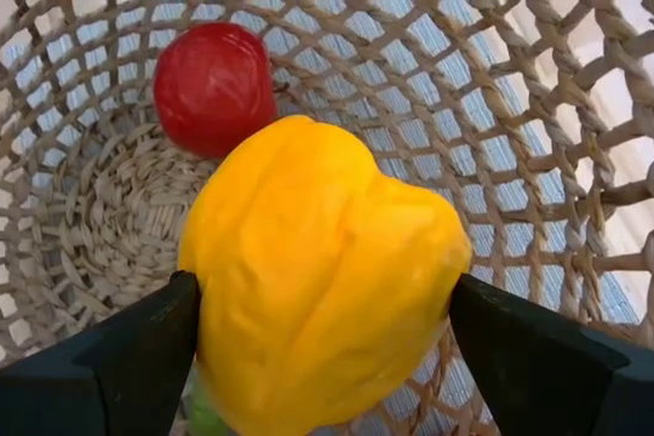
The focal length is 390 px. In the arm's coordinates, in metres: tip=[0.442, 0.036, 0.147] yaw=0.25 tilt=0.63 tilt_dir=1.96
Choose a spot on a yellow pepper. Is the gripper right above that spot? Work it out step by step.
Yellow pepper: pixel (326, 247)
Going straight down, the gripper lands at: (333, 287)
Gap right in the picture ≈ 0.000 m
Gap up in the picture ≈ 0.006 m
Picture right, in the arm's axes = (cos(yaw), sin(yaw)) = (cos(0.25), sin(0.25)) = (0.969, 0.247)
Picture up, in the arm's axes = (-sin(yaw), cos(yaw)) = (-0.247, 0.969)
Move = gap right × picture right + gap up × picture up = 0.000 × (0.969, 0.247) + 0.006 × (-0.247, 0.969) = (-0.001, 0.006) m
Goal = tip + move = (0.442, 0.036) + (-0.001, 0.006) = (0.441, 0.042) m
Length of the move = √((-0.001)² + 0.006²) = 0.006 m
Lined up (within 0.02 m)? 0.006 < 0.02, so yes
